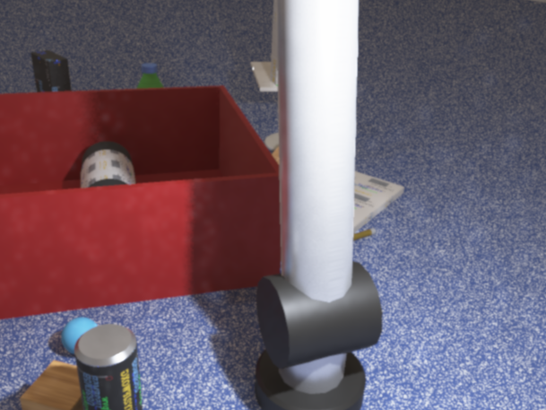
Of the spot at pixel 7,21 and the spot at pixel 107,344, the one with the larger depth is the spot at pixel 7,21.
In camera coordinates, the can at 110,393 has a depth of 492 mm.
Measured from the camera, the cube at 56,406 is 530 mm away.
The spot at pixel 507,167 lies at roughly 1217 mm from the camera.
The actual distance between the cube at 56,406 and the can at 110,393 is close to 77 mm.
